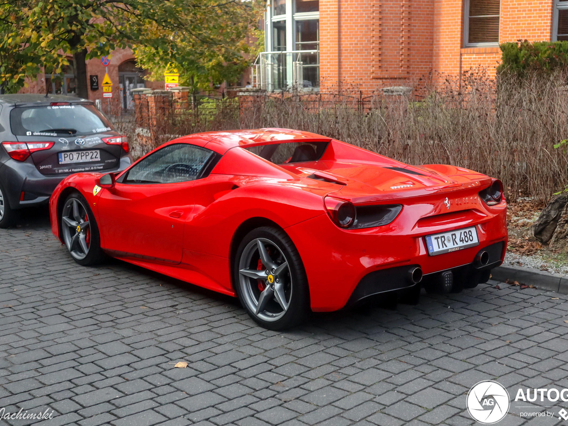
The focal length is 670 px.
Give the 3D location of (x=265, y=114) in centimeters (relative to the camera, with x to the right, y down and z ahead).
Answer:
(-36, -191, 1299)

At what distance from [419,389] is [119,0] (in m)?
11.3

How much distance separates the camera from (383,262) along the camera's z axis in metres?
4.42

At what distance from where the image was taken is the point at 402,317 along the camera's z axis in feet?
16.8

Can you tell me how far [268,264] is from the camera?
4.82 meters

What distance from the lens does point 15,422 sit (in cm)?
353

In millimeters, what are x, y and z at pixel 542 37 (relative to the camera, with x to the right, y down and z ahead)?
(7092, -4813, 18314)

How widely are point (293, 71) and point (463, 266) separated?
19064 millimetres

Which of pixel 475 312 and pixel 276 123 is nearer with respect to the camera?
pixel 475 312

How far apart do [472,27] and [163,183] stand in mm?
16682

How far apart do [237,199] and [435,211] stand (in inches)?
57.1

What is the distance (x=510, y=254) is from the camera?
21.7 feet

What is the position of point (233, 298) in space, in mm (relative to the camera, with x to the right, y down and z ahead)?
(-437, 739, 5760)

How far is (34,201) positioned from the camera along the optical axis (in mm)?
8780

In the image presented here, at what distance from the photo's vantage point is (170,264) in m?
5.79

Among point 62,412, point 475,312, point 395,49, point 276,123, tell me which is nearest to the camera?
point 62,412

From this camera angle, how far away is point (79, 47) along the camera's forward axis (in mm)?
13150

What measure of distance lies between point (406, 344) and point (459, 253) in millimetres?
768

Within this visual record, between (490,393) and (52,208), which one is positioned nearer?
(490,393)

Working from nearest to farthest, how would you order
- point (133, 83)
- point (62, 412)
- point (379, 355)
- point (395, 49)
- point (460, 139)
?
point (62, 412), point (379, 355), point (460, 139), point (395, 49), point (133, 83)

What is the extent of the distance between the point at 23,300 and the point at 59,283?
0.56 metres

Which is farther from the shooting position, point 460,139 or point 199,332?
point 460,139

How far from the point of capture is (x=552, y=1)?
18.2 meters
